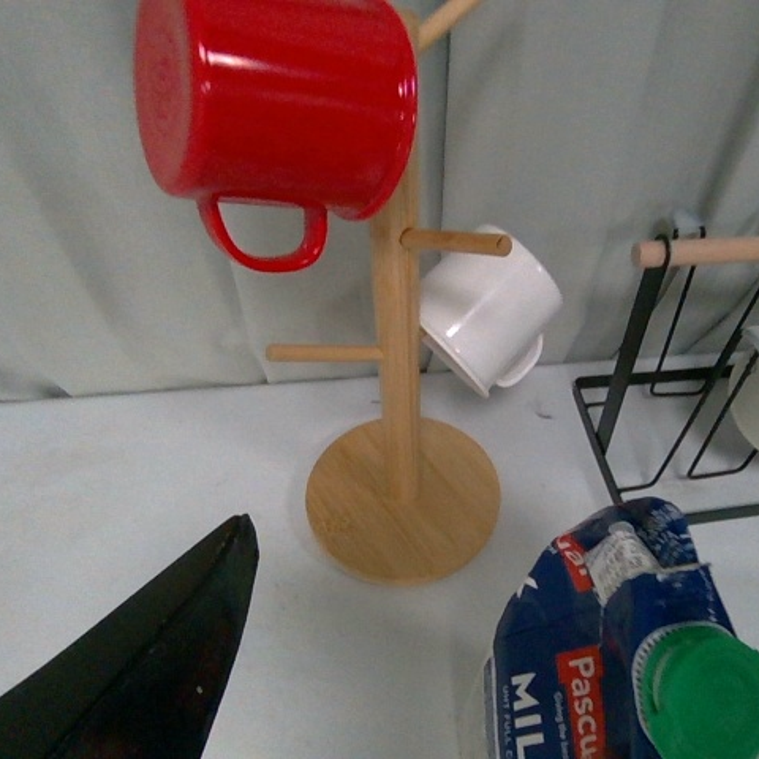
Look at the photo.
Q: If the red mug and the cup were packed into a tray keeping their left-to-right order from the photo, which end would the red mug go in, left or right?
A: Left
Q: If a tracker's offset is estimated x minus true x (rightward positive), and it put the estimate on the cup when the truth was the red mug, is the offset positive or negative?
A: Positive
Q: In image coordinates where y increases downward, which object has the smaller y value: the wooden mug tree or the cup?
A: The cup
Q: Scrolling through this picture from its lower end, which of the red mug or the wooden mug tree do you come across first?
A: The wooden mug tree
Q: Sweeping a ruler's edge top-to-bottom across the picture, which object does it meet first, the red mug or the cup?
A: The red mug
